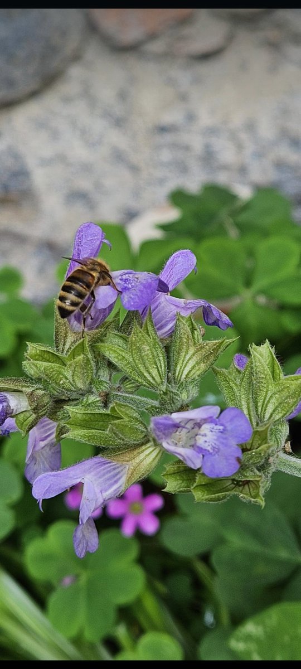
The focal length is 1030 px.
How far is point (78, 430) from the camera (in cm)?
16.4
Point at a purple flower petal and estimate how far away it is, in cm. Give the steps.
Location: (81, 473)
Opposite edges: (33, 487), (125, 476)
Size in the image = √((125 − 33)² + (487 − 476)²) = 93 px
Real size ≈ 1.5 cm
Depth = focal length × real size / size in the image = 1030 × 1.5 / 93 = 16.6 cm
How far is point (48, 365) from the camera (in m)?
0.168
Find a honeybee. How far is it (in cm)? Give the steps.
Location: (83, 287)
Opposite edges: (63, 318), (100, 260)
Size in the image = √((100 − 63)² + (318 − 260)²) = 69 px
Real size ≈ 1.2 cm
Depth = focal length × real size / size in the image = 1030 × 1.2 / 69 = 17.9 cm
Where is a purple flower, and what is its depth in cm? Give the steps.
Location: (121, 279)
Opposite edges: (76, 232), (132, 310)
Size in the image = √((132 − 76)² + (310 − 232)²) = 96 px
Real size ≈ 1.6 cm
Depth = focal length × real size / size in the image = 1030 × 1.6 / 96 = 17.2 cm
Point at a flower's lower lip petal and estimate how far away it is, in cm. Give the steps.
Location: (207, 311)
Opposite edges: (166, 297), (232, 323)
Size in the image = √((232 − 166)² + (323 − 297)²) = 71 px
Real size ≈ 1.2 cm
Depth = focal length × real size / size in the image = 1030 × 1.2 / 71 = 17.4 cm
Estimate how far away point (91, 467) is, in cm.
17.1
